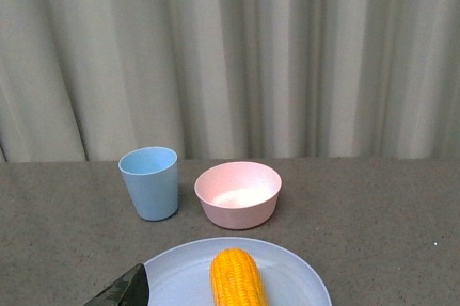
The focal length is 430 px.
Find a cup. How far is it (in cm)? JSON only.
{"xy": [145, 186], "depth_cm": 54.9}
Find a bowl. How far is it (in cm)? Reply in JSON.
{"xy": [238, 191], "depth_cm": 63.9}
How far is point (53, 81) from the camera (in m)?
0.67
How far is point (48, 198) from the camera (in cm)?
64.2
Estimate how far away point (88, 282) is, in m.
0.49
